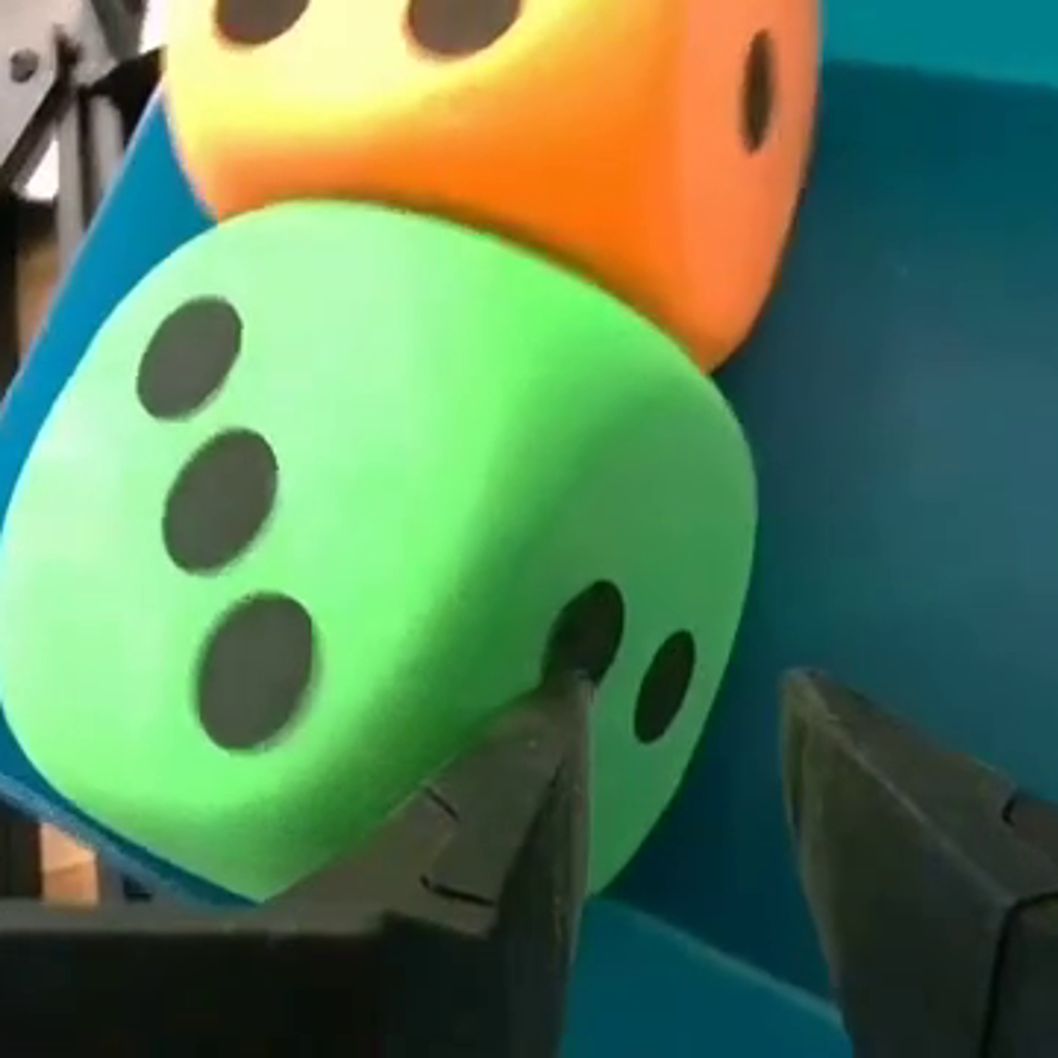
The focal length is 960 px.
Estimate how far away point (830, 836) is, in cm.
9.0
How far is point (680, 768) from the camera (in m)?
0.149
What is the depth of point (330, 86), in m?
0.117
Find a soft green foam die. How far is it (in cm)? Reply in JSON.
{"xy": [389, 498], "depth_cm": 9.7}
